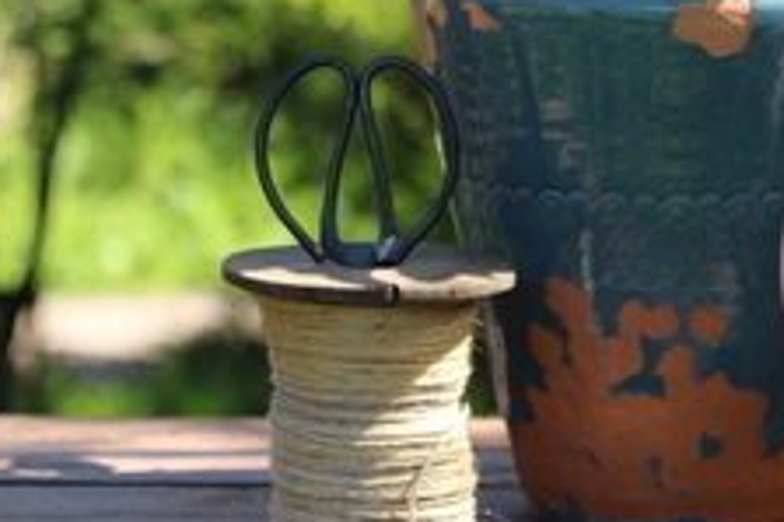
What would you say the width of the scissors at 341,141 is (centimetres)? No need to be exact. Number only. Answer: 8
